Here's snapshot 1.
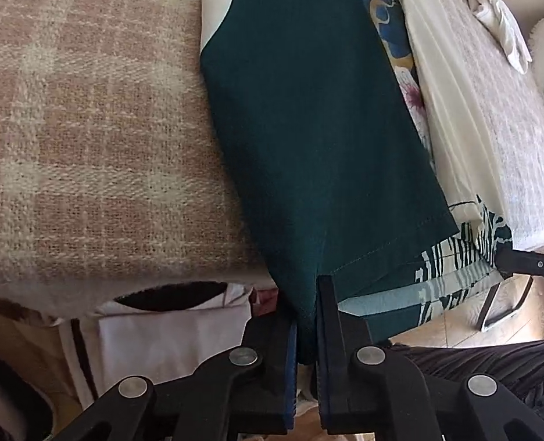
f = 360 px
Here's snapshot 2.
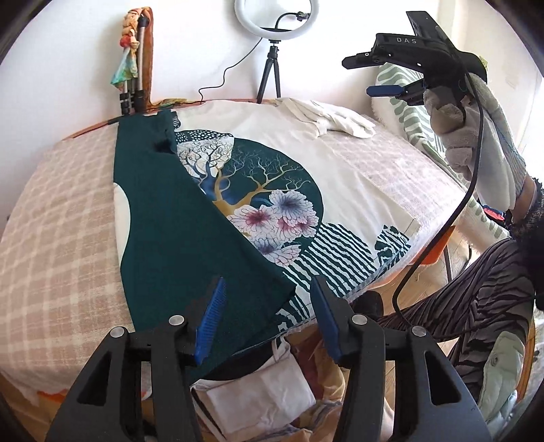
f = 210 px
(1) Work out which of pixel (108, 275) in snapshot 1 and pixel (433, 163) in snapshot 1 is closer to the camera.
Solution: Pixel (108, 275) in snapshot 1.
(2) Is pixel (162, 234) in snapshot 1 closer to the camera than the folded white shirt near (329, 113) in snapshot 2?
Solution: Yes.
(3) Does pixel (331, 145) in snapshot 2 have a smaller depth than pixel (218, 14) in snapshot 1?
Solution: No.
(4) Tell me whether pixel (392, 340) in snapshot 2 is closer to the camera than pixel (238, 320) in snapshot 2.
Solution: Yes.
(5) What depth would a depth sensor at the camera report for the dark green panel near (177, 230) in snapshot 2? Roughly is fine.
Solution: 185 millimeters.
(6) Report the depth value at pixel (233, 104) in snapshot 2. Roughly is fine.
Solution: 481 millimeters.
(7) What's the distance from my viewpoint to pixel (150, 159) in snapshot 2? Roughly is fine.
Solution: 263 millimeters.
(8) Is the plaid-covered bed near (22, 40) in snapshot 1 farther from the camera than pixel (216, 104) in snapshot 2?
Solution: No.
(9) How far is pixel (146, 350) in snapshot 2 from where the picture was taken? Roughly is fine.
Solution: 61 millimeters.
